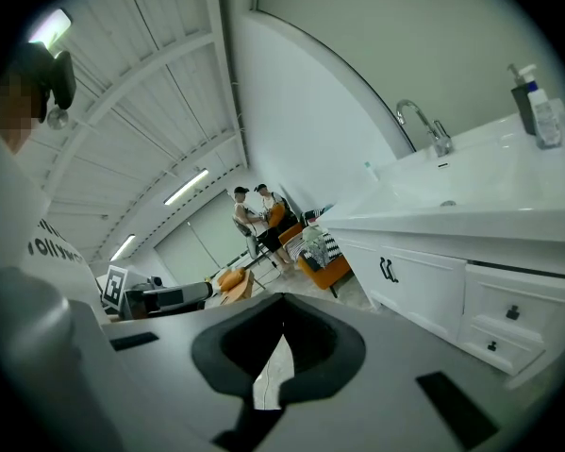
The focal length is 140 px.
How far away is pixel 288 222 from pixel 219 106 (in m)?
2.490

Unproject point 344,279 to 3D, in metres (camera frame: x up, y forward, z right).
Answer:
(-0.557, 1.345, 0.637)

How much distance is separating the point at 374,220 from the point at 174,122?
266.7 centimetres

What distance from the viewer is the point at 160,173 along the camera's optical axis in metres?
2.217

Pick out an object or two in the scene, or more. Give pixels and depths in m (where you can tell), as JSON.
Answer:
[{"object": "sink", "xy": [448, 192]}, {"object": "faucet", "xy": [442, 144]}, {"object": "pump bottle", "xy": [544, 108]}, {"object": "orange sofa", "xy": [328, 276], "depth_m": 1.164}]

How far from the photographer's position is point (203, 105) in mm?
1607

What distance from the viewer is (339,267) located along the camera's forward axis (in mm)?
1170

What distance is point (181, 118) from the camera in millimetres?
1563

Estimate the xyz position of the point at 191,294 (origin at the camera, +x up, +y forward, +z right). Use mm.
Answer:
(-98, 173, -128)

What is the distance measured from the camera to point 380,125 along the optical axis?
0.577 meters

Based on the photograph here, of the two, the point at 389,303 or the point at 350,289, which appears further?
the point at 350,289

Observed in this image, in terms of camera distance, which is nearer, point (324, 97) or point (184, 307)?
point (184, 307)

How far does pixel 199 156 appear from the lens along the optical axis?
2.459 meters

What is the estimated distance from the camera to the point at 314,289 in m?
1.543

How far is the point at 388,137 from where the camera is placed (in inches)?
23.05

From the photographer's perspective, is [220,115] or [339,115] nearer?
[339,115]

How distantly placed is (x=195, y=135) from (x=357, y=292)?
3299mm

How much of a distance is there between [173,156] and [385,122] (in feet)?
10.201
